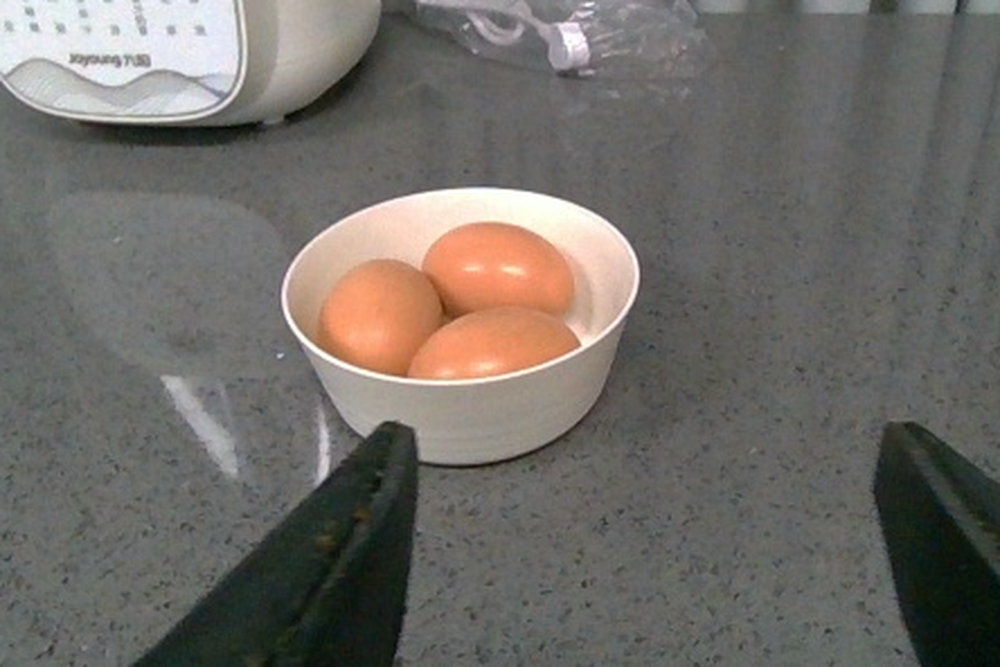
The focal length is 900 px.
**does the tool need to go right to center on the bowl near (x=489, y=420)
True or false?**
False

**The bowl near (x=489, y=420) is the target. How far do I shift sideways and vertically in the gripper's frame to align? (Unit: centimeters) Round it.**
Left 3 cm and down 11 cm

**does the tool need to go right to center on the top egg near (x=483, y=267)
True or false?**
False

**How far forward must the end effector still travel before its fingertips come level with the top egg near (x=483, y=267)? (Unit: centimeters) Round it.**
About 19 cm

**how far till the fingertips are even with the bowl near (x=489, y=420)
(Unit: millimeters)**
About 126 mm

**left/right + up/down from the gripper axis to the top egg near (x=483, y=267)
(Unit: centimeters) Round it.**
Left 4 cm and down 9 cm

